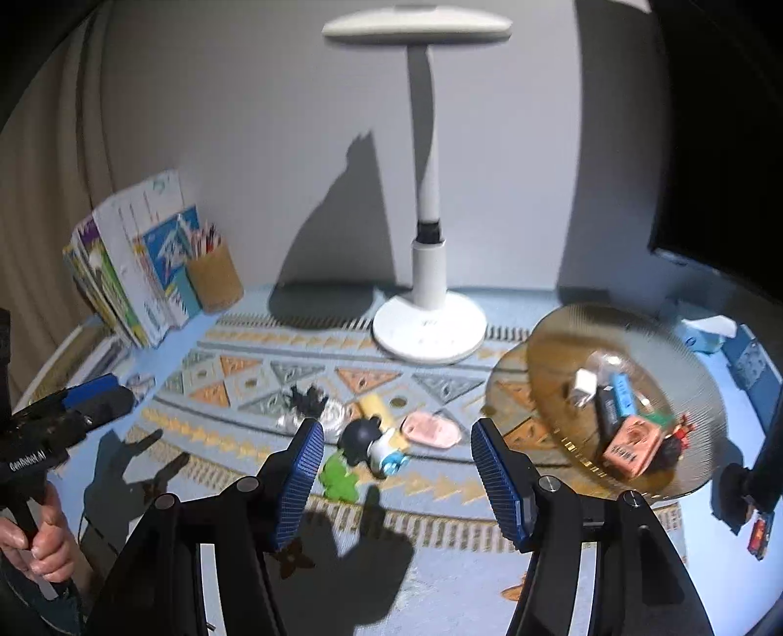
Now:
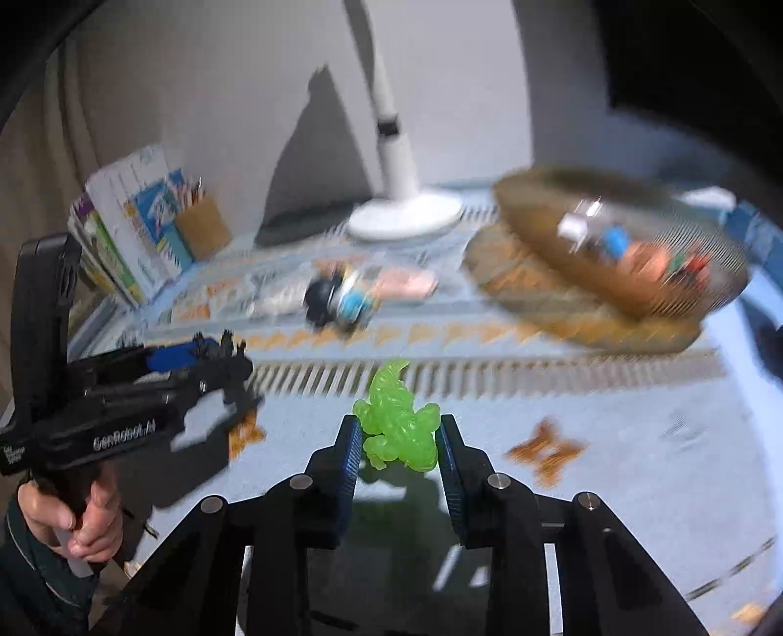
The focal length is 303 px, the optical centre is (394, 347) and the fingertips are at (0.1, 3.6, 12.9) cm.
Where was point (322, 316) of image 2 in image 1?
[358, 459]
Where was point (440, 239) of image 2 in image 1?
[462, 363]
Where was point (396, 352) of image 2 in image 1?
[424, 506]
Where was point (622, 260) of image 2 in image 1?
[619, 433]
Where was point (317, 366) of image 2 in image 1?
[355, 508]
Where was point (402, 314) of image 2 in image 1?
[427, 461]
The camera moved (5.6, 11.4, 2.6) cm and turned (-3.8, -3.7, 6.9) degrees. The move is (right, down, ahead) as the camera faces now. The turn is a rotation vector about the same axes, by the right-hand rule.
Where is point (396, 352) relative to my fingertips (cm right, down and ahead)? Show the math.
In image 1: (424, 506)
Lens distortion: too large to triangulate
Estimated depth: about 21.8 cm
Right of the camera = (x - centre x) * depth / focal length = (396 - 394) * 21.8 / 303 = 0.1 cm
Down from the camera = (y - centre y) * depth / focal length = (352 - 347) * 21.8 / 303 = 0.4 cm
From the fingertips = (right, down, depth) - fingertips = (0.1, 0.4, 21.8) - (0.1, 3.6, 12.9) = (0.0, -3.2, 8.9) cm
Between the fingers? no
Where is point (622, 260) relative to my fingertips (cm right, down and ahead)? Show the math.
In image 1: (619, 433)
Lens distortion: too large to triangulate
Estimated depth: about 18.8 cm
Right of the camera: about 18.7 cm
Down from the camera: about -7.1 cm
From the fingertips = (right, down, depth) - fingertips = (18.7, -7.1, 18.8) - (0.1, 3.6, 12.9) = (18.6, -10.7, 5.9) cm
Between the fingers? no
